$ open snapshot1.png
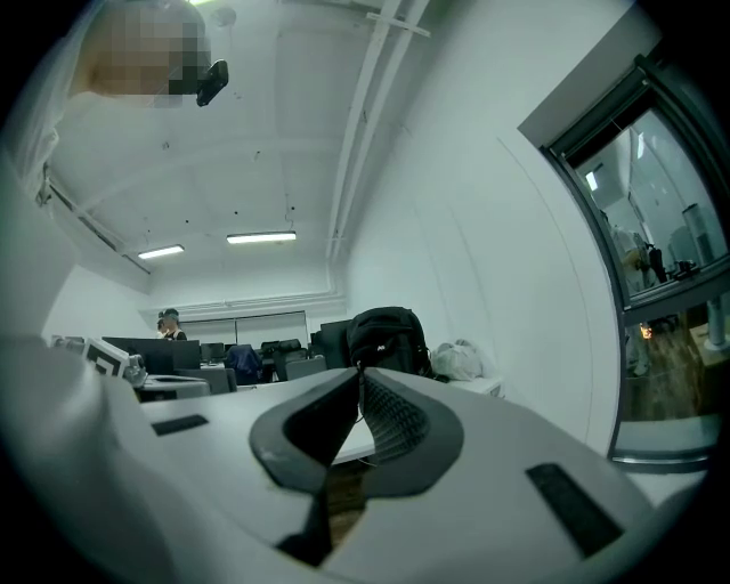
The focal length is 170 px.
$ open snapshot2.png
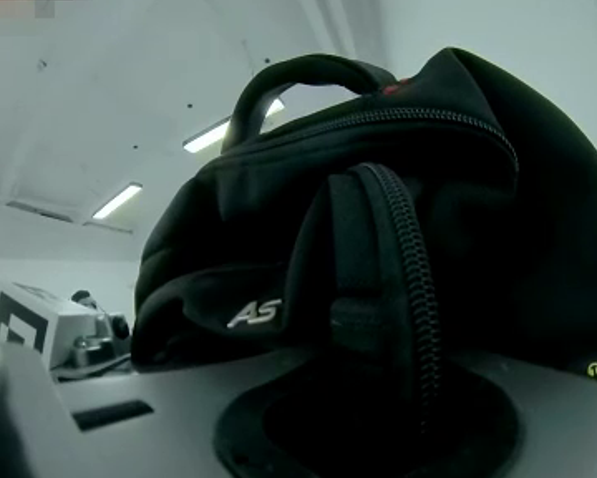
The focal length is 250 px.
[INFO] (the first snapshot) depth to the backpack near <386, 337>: 63 centimeters
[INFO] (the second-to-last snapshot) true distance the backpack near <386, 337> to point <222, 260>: 425 centimeters
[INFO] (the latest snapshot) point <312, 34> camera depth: 205 centimeters
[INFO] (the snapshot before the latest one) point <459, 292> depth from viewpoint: 99 centimeters
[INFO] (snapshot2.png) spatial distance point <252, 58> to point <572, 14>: 274 centimeters
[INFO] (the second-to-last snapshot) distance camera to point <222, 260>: 320 centimeters
